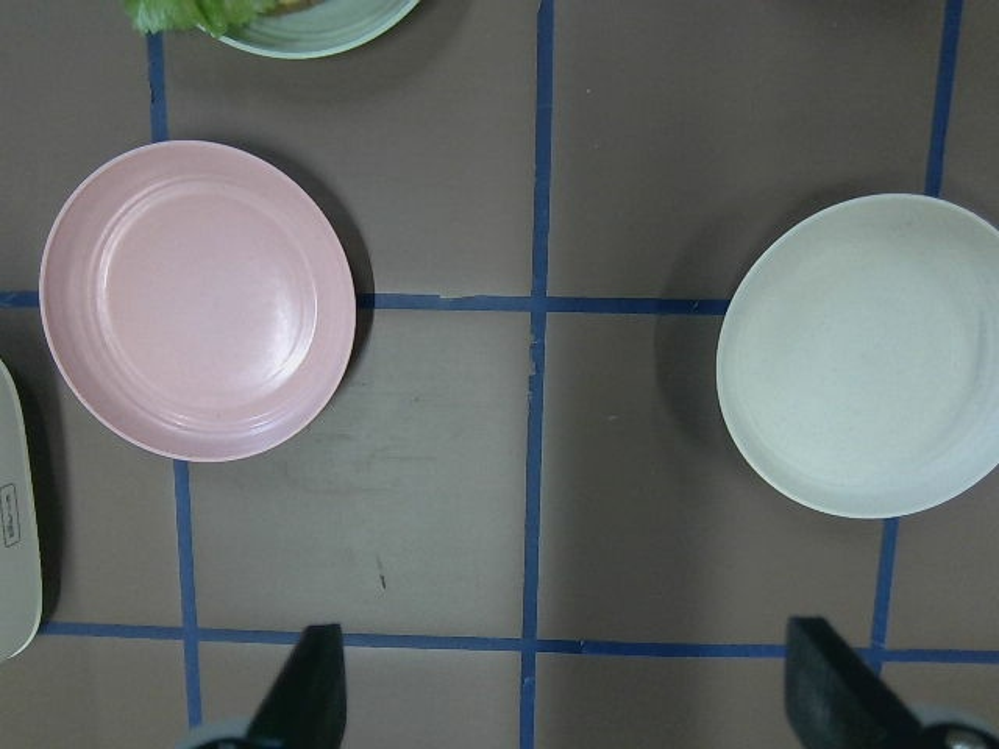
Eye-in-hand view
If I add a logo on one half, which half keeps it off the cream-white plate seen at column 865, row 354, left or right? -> Left
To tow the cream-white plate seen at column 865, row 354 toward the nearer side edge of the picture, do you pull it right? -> Yes
